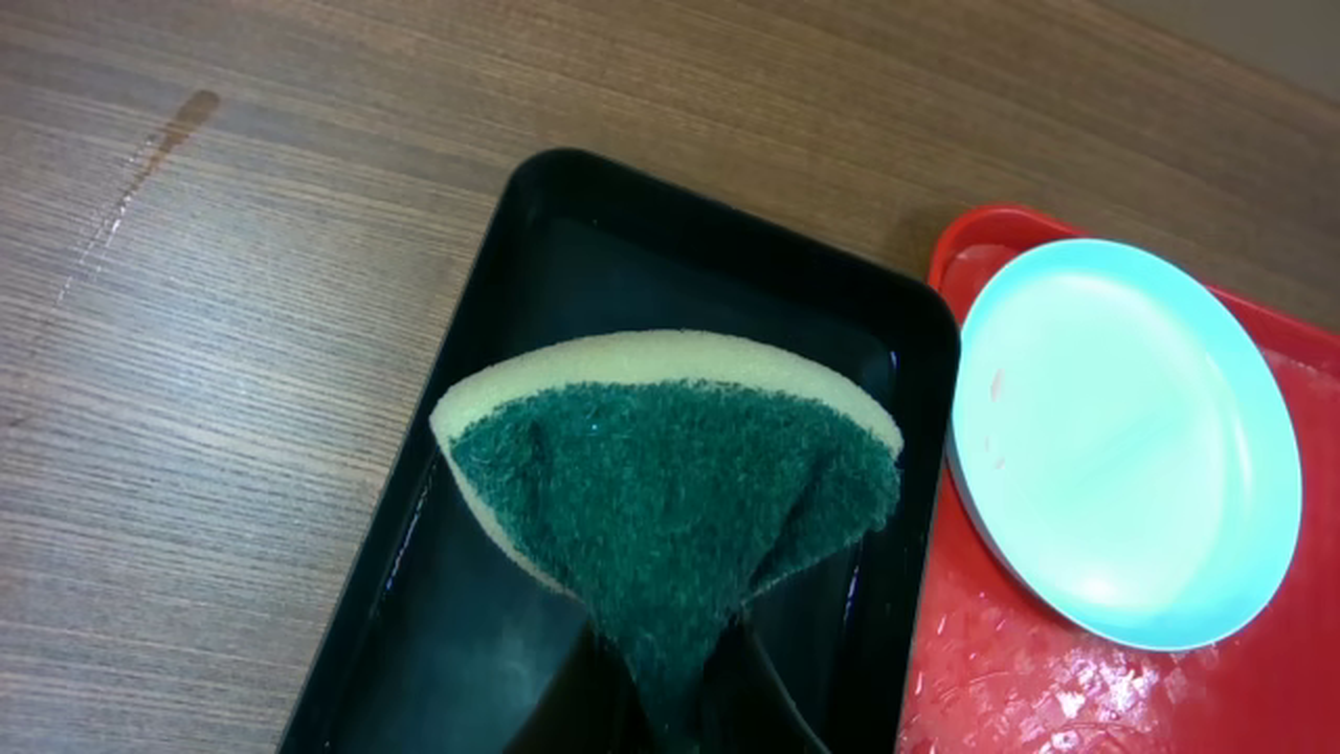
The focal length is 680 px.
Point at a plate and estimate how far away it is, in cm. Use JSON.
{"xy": [1123, 449], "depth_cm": 32.3}
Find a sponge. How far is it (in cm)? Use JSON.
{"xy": [673, 457], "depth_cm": 7.5}
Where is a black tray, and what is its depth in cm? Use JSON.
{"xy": [616, 254], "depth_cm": 28.7}
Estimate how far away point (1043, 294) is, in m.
0.333
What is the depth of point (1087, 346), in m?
0.333
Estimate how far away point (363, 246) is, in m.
0.268
